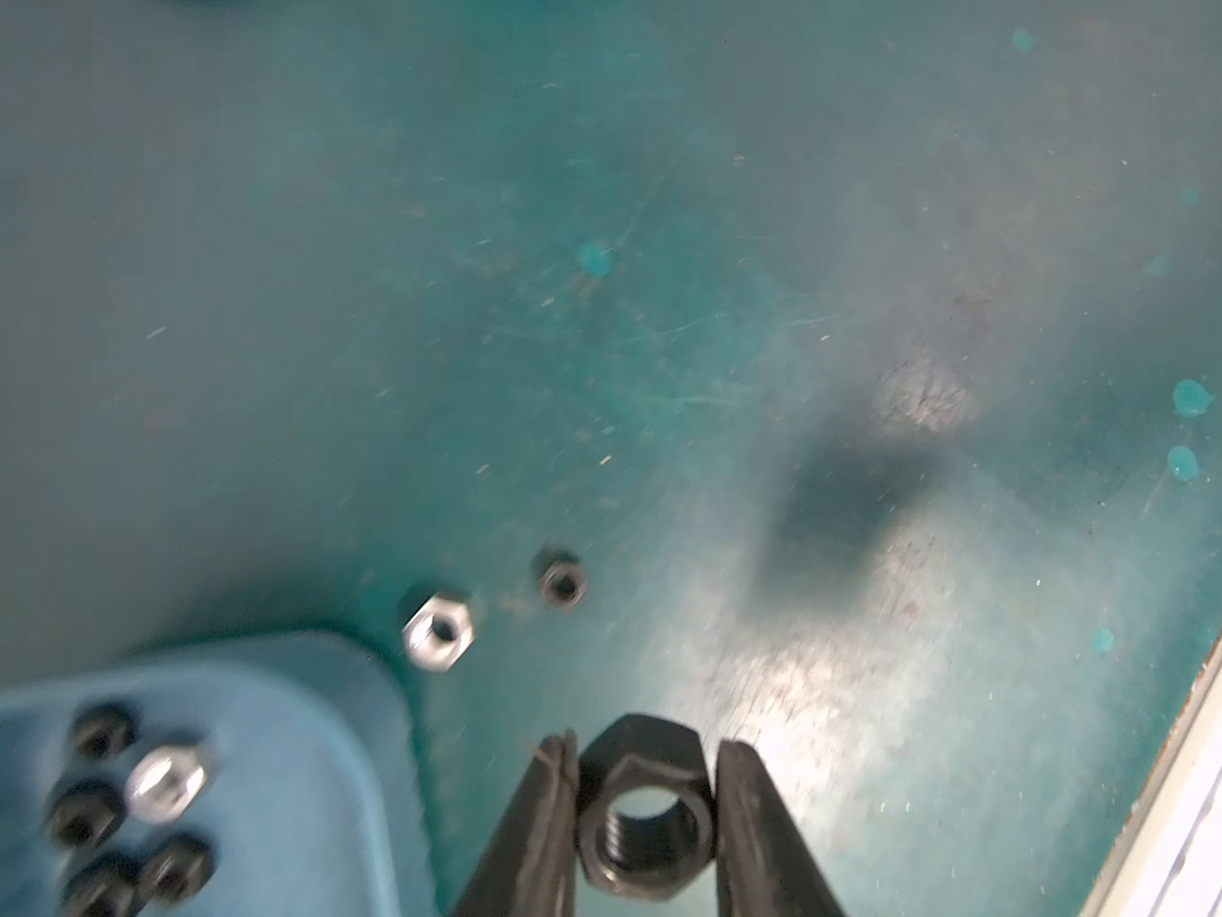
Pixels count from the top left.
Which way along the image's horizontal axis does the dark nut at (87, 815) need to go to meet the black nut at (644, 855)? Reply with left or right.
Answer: right
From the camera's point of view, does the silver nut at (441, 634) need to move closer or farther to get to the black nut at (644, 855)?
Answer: closer
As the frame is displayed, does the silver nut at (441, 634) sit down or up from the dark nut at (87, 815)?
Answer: up
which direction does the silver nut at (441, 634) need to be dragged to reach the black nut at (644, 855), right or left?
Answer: right
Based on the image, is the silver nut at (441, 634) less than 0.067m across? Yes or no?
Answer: yes
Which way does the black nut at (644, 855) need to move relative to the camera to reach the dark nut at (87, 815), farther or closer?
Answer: farther
